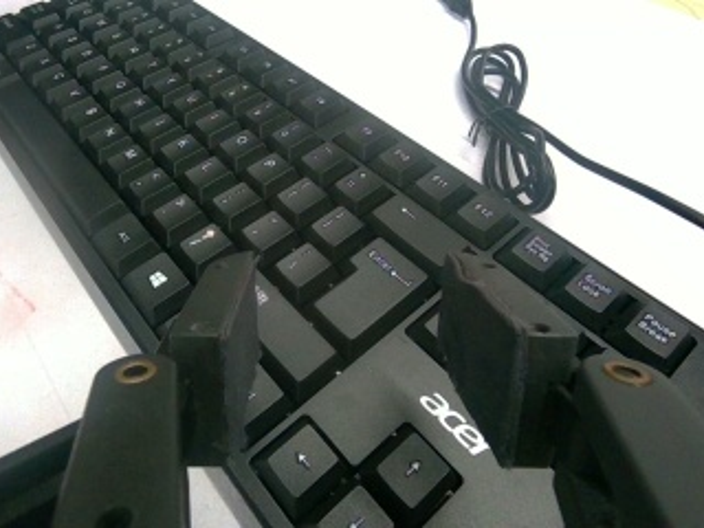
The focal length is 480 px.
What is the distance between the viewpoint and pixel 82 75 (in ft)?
0.702

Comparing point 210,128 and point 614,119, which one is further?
point 614,119

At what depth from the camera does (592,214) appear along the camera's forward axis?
20.1 cm

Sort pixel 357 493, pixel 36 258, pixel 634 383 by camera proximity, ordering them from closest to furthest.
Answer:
1. pixel 634 383
2. pixel 357 493
3. pixel 36 258

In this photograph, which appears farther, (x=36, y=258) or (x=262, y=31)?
(x=262, y=31)

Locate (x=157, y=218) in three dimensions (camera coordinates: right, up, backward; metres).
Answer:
(-0.067, 0.016, -0.160)

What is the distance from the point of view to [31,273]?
0.546 ft

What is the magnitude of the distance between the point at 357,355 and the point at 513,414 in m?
0.066

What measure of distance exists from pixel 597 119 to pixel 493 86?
2.01 inches

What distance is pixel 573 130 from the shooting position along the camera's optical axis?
0.235 m

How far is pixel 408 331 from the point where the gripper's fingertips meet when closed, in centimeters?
3.6

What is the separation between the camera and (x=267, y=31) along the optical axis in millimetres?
278

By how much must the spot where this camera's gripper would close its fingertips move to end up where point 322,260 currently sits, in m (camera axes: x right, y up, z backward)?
(-0.008, 0.009, -0.038)

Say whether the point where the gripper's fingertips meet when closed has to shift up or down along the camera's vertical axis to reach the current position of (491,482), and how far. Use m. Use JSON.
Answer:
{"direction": "down", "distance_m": 0.045}

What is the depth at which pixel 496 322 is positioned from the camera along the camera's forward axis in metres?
0.078

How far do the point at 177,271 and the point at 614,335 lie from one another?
13.1 cm

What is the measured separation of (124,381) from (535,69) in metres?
0.270

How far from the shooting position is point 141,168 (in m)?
0.175

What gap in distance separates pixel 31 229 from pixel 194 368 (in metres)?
0.153

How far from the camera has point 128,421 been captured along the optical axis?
0.058 meters

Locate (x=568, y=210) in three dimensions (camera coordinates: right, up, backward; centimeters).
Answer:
(8.6, 2.2, -20.1)

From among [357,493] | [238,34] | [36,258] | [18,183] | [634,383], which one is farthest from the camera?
[238,34]

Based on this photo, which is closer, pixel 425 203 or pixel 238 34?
pixel 425 203

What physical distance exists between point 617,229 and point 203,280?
0.558ft

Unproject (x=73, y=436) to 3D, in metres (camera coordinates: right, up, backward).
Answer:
(-0.039, -0.024, -0.063)

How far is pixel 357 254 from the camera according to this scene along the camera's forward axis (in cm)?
15.3

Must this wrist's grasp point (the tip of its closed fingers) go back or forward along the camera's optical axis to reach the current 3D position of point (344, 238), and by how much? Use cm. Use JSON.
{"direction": "forward", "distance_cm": 4.4}
